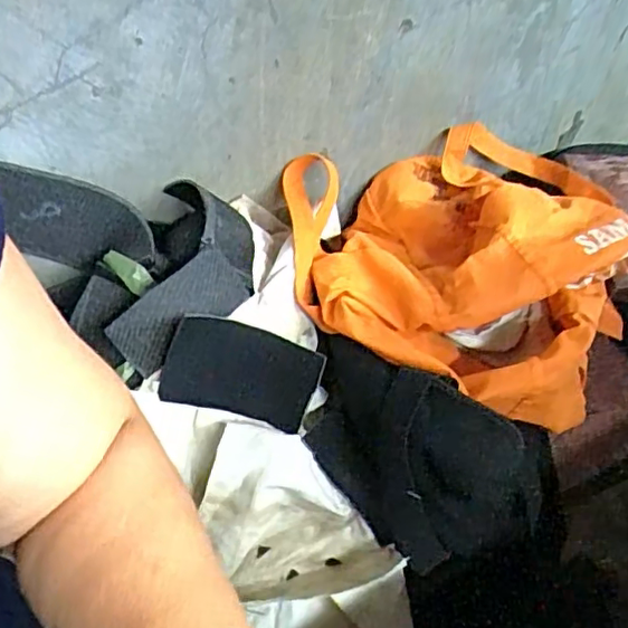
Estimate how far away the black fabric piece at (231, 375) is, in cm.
48.4
